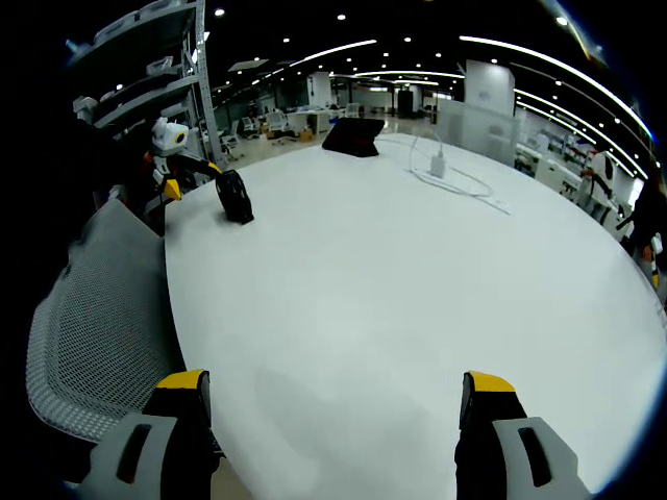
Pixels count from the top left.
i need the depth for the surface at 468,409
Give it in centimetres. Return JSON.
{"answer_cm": 6.7}
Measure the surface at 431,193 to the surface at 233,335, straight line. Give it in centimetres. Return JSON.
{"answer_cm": 40.1}
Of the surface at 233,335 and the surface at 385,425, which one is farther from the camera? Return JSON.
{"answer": "surface at 233,335"}
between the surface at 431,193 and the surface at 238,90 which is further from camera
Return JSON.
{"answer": "surface at 238,90"}
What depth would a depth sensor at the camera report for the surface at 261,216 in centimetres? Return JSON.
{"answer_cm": 35.0}
